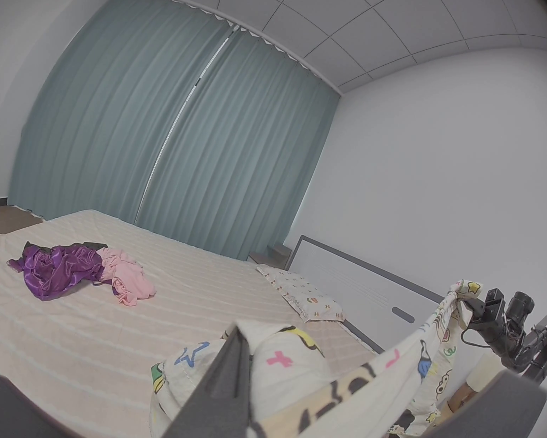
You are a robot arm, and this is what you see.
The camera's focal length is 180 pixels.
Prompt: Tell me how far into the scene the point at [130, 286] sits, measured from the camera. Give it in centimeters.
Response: 49.0 centimeters.

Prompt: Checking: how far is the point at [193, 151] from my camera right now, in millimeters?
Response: 1602 millimeters.

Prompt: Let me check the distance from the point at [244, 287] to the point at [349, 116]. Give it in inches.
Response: 86.0 inches.

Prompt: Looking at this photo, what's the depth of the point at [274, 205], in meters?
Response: 2.099 meters.

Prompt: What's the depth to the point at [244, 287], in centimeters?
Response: 109.8 centimeters.

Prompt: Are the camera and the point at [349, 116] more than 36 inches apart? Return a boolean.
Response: True

